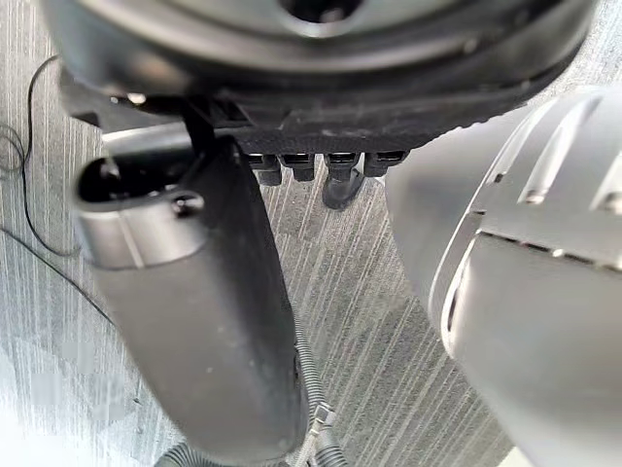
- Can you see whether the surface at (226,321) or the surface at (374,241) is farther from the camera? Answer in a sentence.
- The surface at (374,241) is farther.
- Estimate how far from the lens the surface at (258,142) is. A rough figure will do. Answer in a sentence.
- The surface at (258,142) sits about 8 cm away.
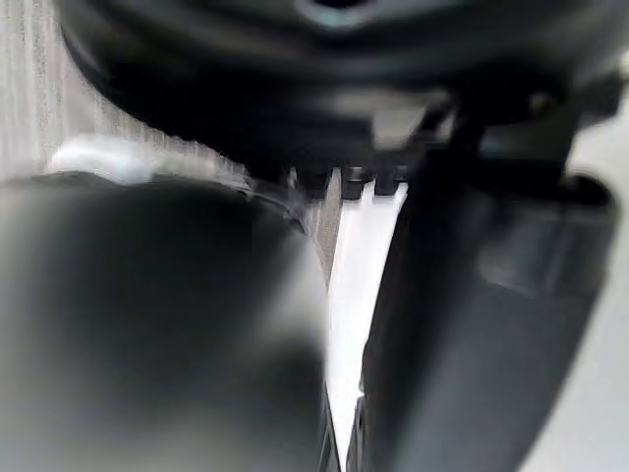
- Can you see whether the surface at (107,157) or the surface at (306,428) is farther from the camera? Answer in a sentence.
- The surface at (107,157) is farther.
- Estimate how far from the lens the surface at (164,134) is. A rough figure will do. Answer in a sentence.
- The surface at (164,134) sits about 7 cm away.
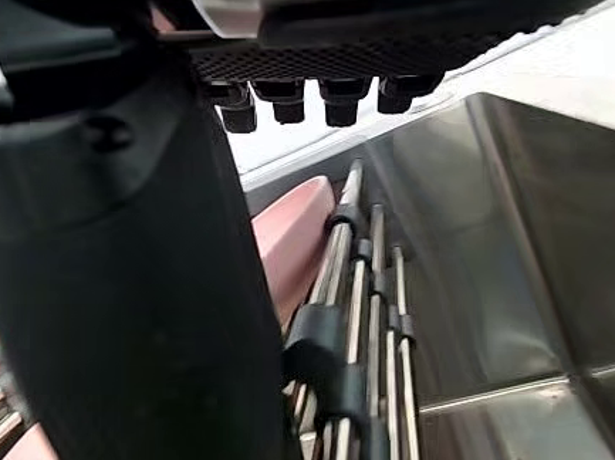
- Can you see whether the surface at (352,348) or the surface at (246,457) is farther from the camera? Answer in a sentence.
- The surface at (352,348) is farther.
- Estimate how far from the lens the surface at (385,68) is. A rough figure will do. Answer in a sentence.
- The surface at (385,68) sits about 8 cm away.
